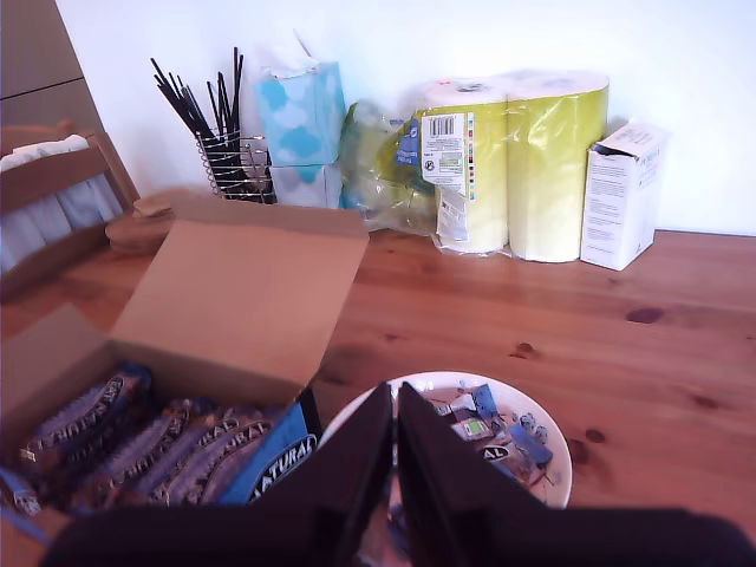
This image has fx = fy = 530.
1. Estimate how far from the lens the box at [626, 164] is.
Roughly 59.8 centimetres from the viewpoint.
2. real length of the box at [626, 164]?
My estimate is 17.8 centimetres.
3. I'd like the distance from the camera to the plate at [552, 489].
Around 38.3 centimetres.
